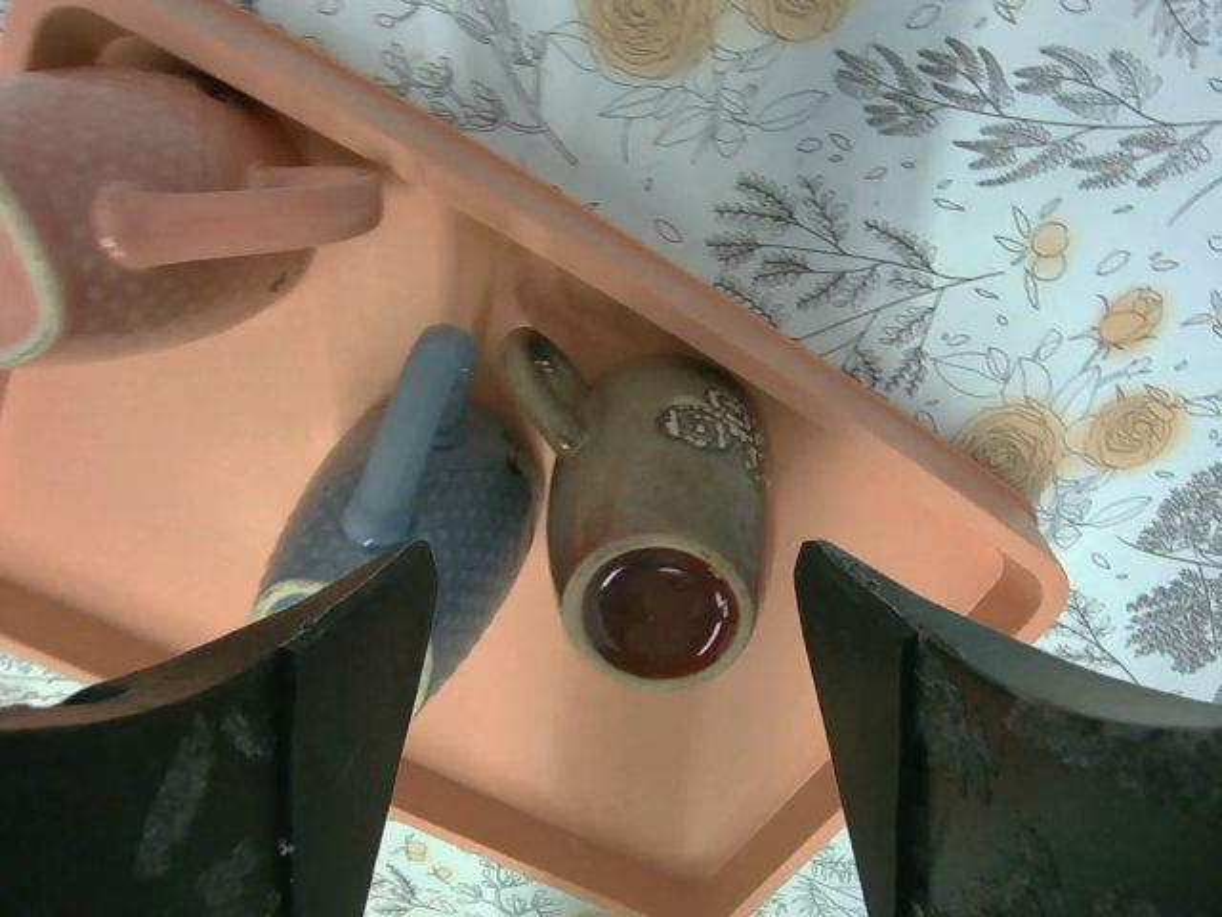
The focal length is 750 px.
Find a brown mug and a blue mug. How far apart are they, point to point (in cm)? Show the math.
Brown mug: pixel (659, 488), depth ≈ 16.4 cm
Blue mug: pixel (430, 469), depth ≈ 19.6 cm
Difference across the image ≈ 5.8 cm
Depth difference = 19.6 − 16.4 = 3.2 cm
Total distance = √(difference across the image² + depth difference²) = √(5.8² + 3.2²) = 6.6 cm
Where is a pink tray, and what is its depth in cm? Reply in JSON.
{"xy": [155, 472], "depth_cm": 25.6}
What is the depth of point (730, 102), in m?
0.21
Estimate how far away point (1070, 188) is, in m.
0.22
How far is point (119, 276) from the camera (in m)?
0.15
